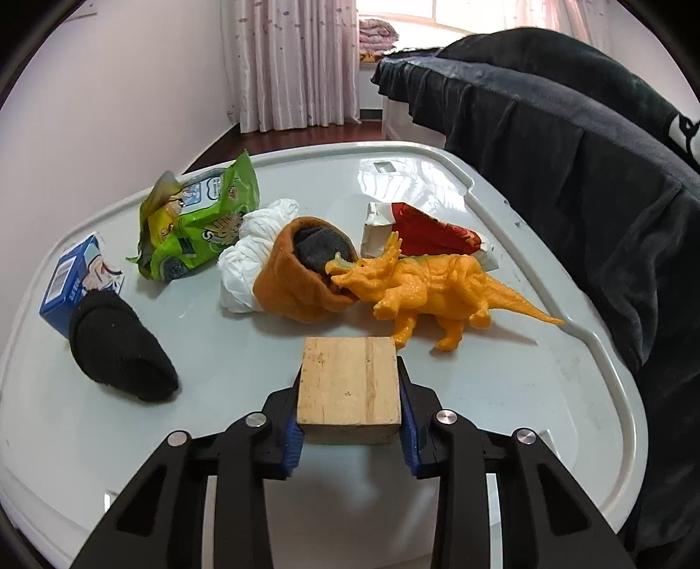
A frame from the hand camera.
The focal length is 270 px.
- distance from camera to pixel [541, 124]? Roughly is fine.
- 181 millimeters.
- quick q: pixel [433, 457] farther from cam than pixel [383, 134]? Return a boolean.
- False
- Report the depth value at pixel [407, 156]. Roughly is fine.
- 287 millimeters.
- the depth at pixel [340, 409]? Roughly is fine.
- 83 millimeters.
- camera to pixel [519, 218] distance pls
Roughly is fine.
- 204 millimeters.
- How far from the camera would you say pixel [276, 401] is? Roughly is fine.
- 88 millimeters.
